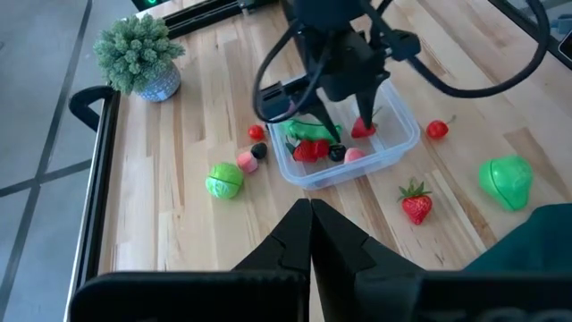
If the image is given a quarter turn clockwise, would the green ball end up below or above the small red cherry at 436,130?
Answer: above
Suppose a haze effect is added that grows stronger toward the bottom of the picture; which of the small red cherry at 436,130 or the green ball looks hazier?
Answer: the green ball
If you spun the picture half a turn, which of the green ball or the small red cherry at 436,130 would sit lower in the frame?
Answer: the small red cherry
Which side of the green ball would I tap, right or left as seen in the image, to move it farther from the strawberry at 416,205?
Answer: right
